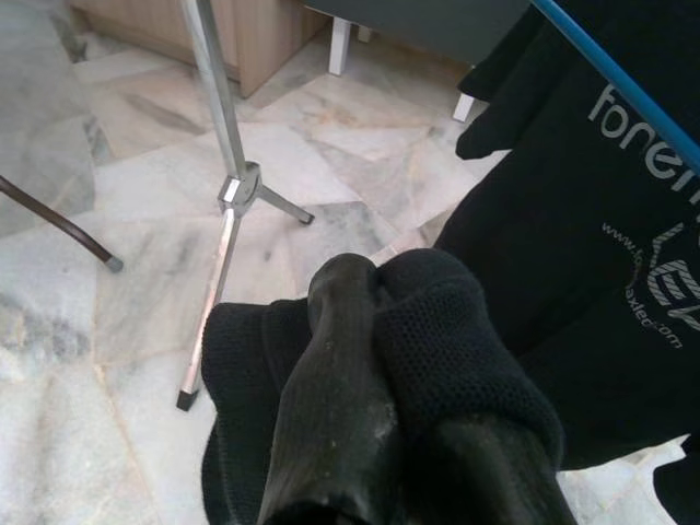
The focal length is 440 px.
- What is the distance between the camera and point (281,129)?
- 43.8 inches
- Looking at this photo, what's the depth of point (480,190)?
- 20.6 inches
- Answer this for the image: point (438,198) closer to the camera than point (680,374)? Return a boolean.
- false
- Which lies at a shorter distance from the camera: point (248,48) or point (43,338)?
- point (43,338)
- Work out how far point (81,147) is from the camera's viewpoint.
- 38.2 inches
